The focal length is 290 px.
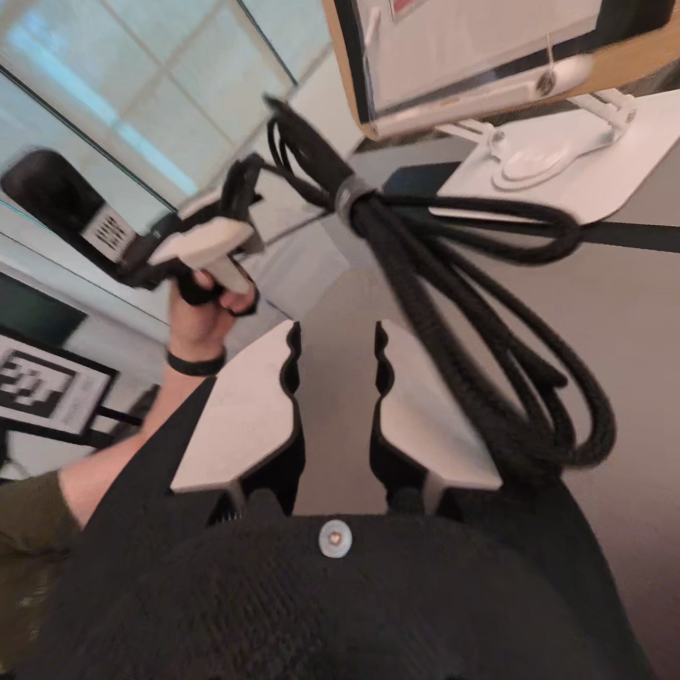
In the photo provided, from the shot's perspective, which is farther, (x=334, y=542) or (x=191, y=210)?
(x=191, y=210)

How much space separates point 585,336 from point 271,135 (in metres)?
0.261

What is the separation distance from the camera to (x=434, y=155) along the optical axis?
1.638ft

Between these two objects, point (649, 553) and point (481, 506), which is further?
point (649, 553)

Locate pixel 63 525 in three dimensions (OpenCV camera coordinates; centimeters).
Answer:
(-34.8, 23.4, 35.9)

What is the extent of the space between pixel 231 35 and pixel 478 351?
127.99 inches

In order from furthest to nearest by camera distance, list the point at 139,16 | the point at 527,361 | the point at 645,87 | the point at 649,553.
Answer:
the point at 139,16
the point at 645,87
the point at 649,553
the point at 527,361

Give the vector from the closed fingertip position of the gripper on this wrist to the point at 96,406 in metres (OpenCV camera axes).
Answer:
(-0.700, 0.199, 0.675)

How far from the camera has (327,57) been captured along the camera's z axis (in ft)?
8.284

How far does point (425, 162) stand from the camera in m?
0.504

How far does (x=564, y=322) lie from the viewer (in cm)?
23.5

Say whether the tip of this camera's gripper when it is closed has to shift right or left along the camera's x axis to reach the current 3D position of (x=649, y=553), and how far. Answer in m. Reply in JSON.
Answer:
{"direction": "right", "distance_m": 0.167}

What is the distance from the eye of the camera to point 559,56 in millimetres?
179

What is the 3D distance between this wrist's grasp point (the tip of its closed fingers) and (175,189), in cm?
297.5

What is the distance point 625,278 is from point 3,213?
321.1 cm

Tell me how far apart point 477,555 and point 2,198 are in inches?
125.96

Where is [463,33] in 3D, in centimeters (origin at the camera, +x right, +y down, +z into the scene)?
(9.3, -23.3, 21.7)

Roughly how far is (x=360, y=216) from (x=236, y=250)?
166mm

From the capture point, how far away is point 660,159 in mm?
252

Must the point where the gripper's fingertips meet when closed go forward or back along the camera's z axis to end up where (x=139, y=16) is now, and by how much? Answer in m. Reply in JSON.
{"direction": "forward", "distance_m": 1.838}

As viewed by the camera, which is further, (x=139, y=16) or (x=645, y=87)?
(x=139, y=16)

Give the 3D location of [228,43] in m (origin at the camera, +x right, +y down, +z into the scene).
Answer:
(-0.878, -2.334, 2.242)

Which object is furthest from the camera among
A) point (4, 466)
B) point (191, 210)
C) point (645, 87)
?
point (4, 466)

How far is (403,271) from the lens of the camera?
0.078 m

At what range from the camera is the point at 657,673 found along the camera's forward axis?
0.135 m

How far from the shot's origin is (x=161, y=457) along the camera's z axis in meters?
0.068

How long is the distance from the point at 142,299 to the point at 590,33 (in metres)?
3.066
